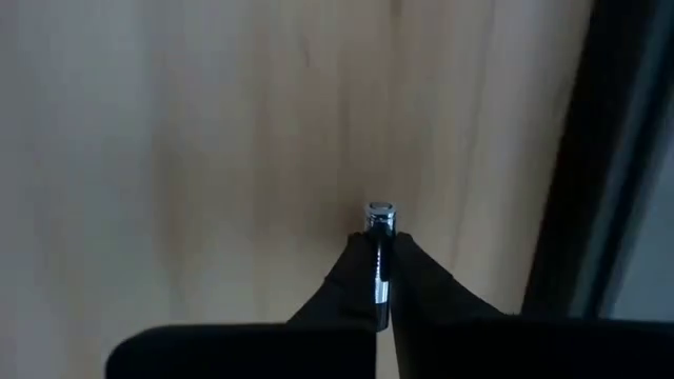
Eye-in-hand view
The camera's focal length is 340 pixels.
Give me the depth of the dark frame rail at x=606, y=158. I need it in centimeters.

approx. 12 centimeters

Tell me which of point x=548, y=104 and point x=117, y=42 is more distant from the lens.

point x=548, y=104

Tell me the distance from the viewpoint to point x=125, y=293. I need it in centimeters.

approx. 11 centimeters

